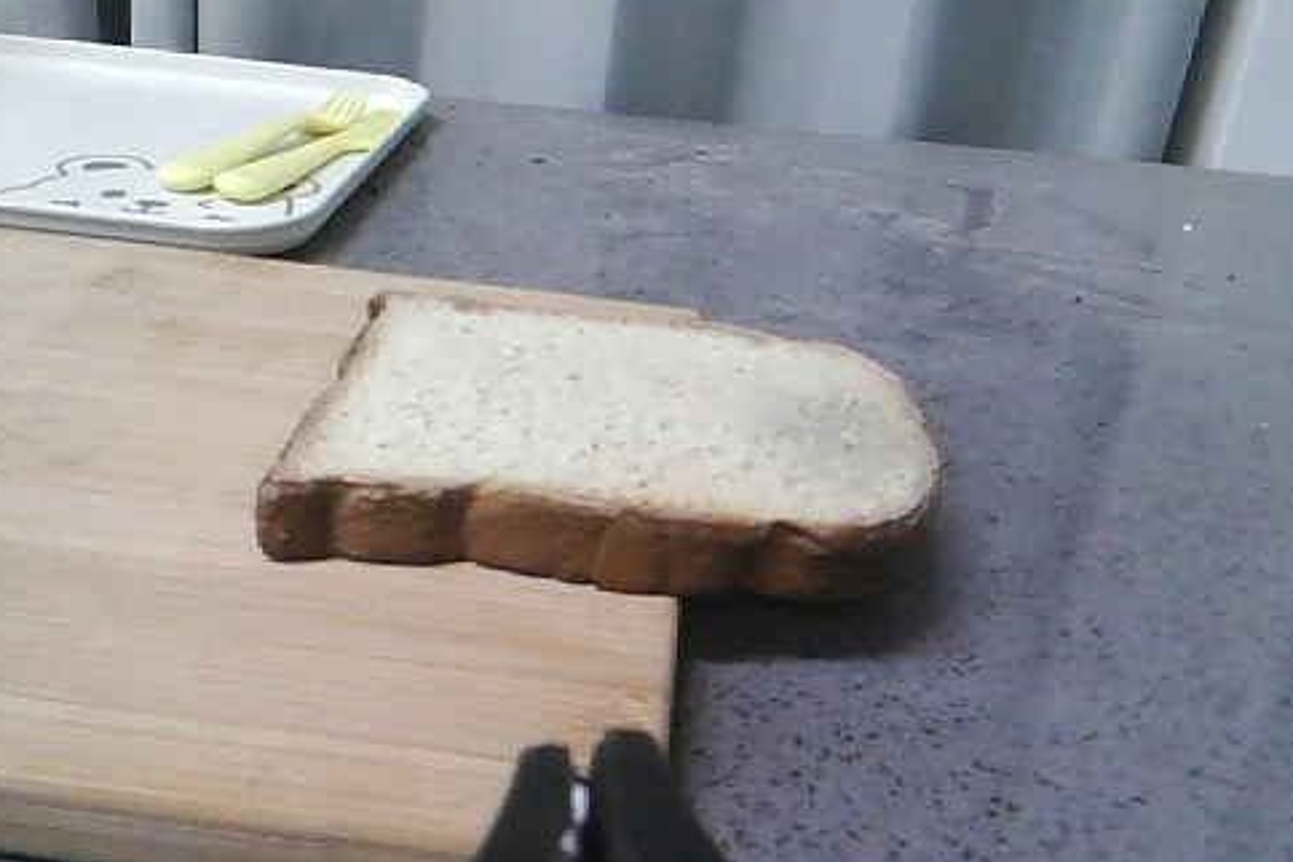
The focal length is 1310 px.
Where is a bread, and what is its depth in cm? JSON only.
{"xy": [611, 440], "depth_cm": 28.6}
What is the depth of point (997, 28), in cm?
70.2
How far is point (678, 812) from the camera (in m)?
0.098
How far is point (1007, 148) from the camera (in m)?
0.727
